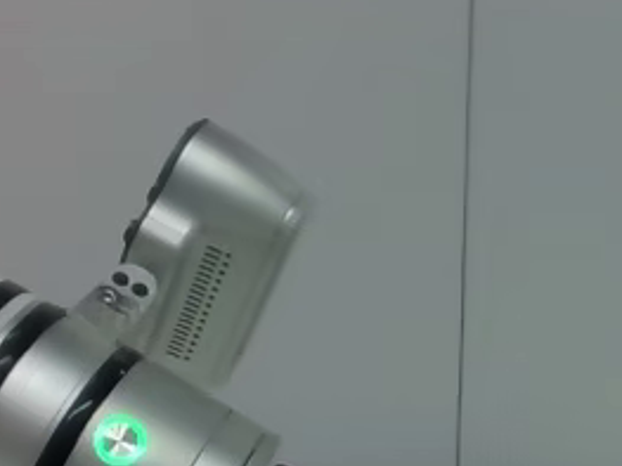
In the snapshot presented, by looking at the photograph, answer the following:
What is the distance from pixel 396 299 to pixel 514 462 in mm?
163

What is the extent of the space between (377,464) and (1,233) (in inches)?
11.95

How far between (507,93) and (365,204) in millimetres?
143

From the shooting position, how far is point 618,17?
42.77 inches

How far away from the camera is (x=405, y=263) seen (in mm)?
1007

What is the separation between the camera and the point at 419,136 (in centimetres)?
101.1

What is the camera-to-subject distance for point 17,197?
87.7cm

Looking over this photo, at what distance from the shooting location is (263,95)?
0.954 m

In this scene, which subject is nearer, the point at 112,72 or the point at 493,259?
the point at 112,72

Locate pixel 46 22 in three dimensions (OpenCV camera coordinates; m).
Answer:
(-0.154, -0.122, 0.886)

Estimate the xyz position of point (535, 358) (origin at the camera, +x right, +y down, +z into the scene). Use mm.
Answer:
(168, 93, 1060)

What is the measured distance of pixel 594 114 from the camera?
3.542 ft

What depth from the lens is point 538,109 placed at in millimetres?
1056

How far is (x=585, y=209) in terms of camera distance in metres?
1.079

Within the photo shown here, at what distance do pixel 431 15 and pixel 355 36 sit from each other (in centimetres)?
6.4

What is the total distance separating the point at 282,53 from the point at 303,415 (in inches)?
9.47

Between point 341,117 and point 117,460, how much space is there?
2.058ft

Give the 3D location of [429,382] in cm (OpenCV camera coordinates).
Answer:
(8.4, 10.6, 101.7)

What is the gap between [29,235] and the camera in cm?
88.0
